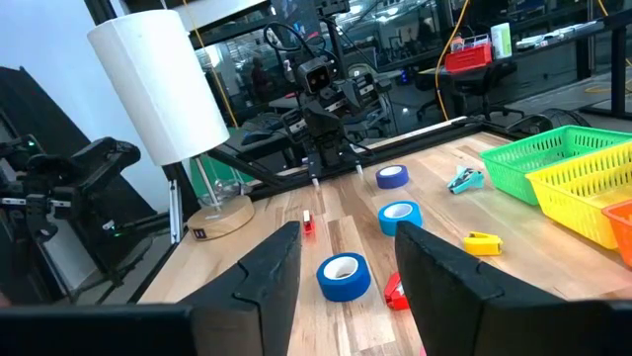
- In the gripper's own frame, where vertically is the blue tape roll at <343, 276> compared with the gripper's line of pointing? Reply in plain English.
- 191 mm down.
- Based on this wrist cam shot, is the yellow basket at <583, 184> left of where the TCP is now?
- No.
- How far does the TCP still need to travel forward to reach the level of the blue tape roll at <343, 276>? Reply in plain English.
- The blue tape roll at <343, 276>: 225 mm.
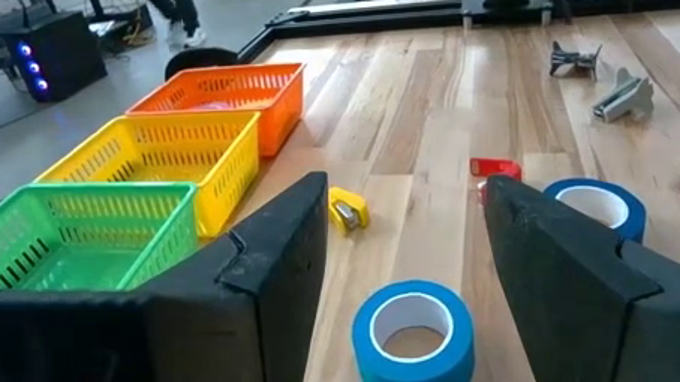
- In the gripper's own frame, where vertically is the green basket at <89, 235> compared with the gripper's line of pointing? Reply in plain English.
- 153 mm down.
- Based on this wrist cam shot, is the green basket at <89, 235> left of where the TCP is now?
- Yes.
- How far does the TCP still need to travel forward to reach the level of the green basket at <89, 235>? Reply in plain English.
- The green basket at <89, 235>: 218 mm.
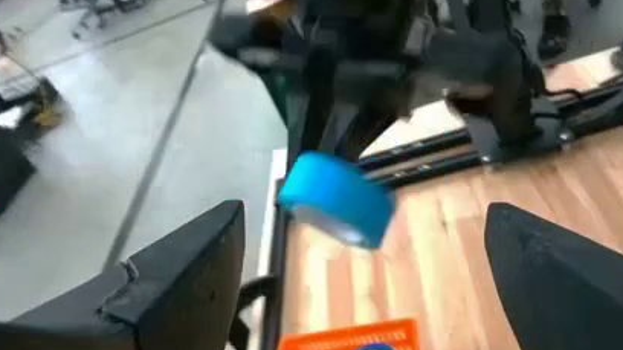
- How far does the TCP still need to travel forward to reach the level of the blue tape roll at <333, 199>? Reply in plain English.
- The blue tape roll at <333, 199>: 126 mm.
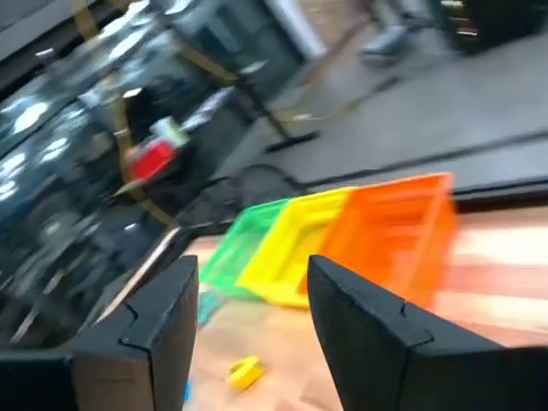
- How far does the TCP still need to travel forward to reach the level of the yellow basket at <315, 209>? Reply in plain English.
- The yellow basket at <315, 209>: 379 mm.
